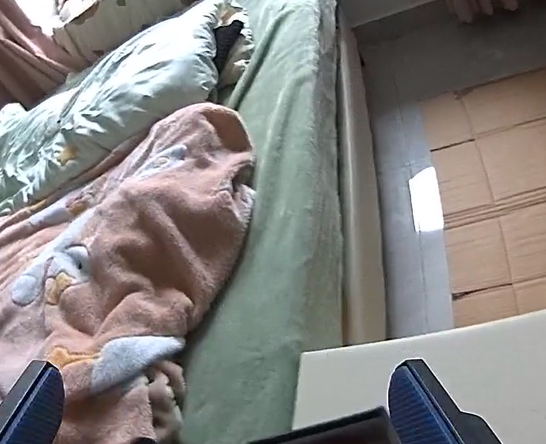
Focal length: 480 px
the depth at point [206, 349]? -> 47.8 centimetres
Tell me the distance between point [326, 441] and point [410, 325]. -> 62.0 centimetres
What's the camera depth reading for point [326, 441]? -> 31.4 centimetres
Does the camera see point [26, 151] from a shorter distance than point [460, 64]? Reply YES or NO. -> YES
